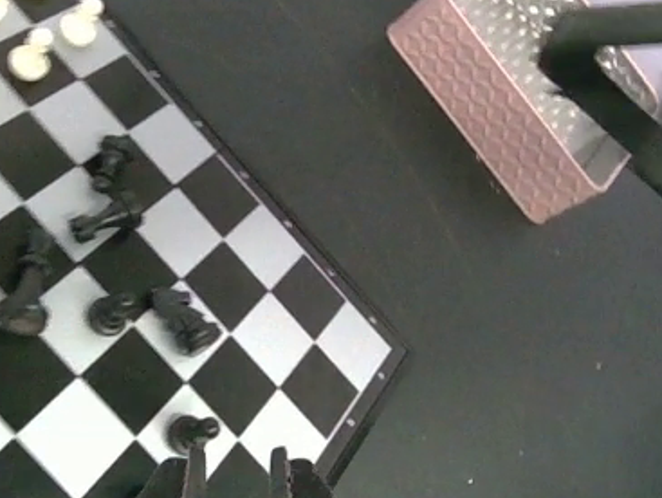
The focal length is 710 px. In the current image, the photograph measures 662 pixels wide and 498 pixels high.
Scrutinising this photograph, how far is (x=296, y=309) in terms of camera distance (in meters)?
0.328

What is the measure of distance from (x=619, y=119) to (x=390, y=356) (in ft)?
0.614

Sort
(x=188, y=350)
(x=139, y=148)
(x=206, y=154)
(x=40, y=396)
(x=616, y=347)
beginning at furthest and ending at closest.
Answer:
(x=616, y=347) → (x=206, y=154) → (x=139, y=148) → (x=188, y=350) → (x=40, y=396)

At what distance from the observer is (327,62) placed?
17.29 inches

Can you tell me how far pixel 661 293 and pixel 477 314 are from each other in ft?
0.719

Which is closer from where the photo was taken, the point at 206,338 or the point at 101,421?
the point at 101,421

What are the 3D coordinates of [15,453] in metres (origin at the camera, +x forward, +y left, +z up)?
(0.228, 0.107, -0.070)

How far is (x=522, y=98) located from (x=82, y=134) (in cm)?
28.2

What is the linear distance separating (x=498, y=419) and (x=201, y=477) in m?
0.344

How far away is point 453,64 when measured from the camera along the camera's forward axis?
0.471 metres

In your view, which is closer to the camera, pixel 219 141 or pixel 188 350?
pixel 188 350

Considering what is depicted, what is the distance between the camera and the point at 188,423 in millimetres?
265

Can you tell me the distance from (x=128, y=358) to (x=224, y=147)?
0.396ft

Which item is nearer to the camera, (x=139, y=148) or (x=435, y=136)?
(x=139, y=148)

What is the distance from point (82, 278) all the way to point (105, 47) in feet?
0.387

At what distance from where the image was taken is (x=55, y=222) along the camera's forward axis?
269 mm

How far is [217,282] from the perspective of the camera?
1.005ft

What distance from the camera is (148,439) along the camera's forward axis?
0.259 m

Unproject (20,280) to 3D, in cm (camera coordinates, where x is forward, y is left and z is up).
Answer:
(25.1, 11.6, -1.2)

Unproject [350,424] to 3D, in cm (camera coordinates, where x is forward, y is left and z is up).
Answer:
(32.1, -0.8, -7.9)

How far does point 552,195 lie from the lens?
1.584 ft

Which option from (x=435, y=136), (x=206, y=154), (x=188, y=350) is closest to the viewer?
(x=188, y=350)

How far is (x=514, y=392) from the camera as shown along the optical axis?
0.424m
